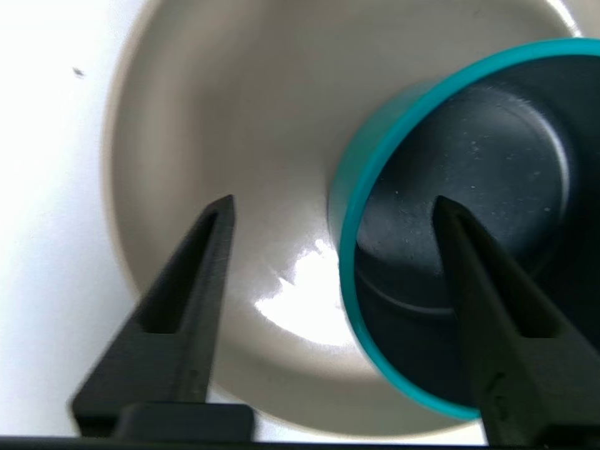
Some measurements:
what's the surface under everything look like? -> It's a plain white, smooth-looking surface with a small dark speck on it.
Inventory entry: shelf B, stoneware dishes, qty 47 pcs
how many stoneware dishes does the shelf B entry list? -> 47 pcs
Hey, which is nearer the camera, the plate at (219, 112) or the spot at pixel (562, 334)? Tell me briefly. -> the spot at pixel (562, 334)
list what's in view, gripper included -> A beige plate, a cup with a teal rim and dark inside, and two black gripper fingers on a white surface.
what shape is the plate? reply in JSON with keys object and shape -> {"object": "plate", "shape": "round"}
